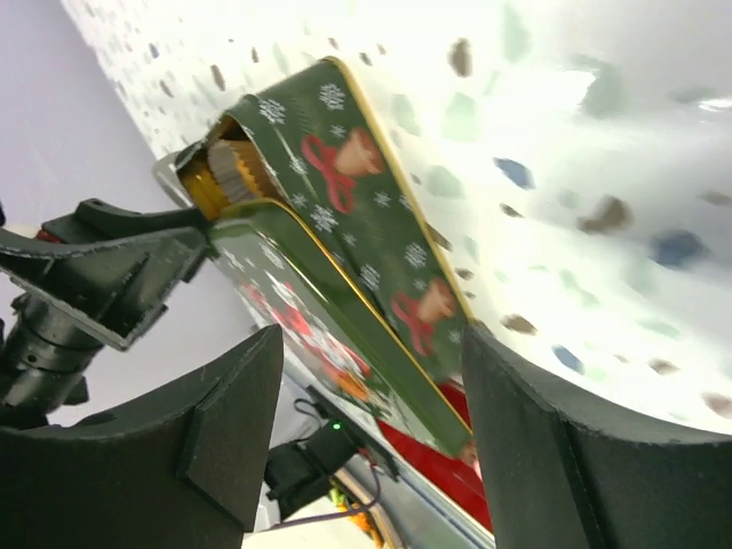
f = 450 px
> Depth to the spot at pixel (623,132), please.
About 12.2 cm.
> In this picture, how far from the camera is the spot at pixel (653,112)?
About 11.4 cm.
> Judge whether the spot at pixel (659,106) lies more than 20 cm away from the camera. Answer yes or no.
No.
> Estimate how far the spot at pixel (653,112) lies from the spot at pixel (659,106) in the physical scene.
About 0.2 cm.
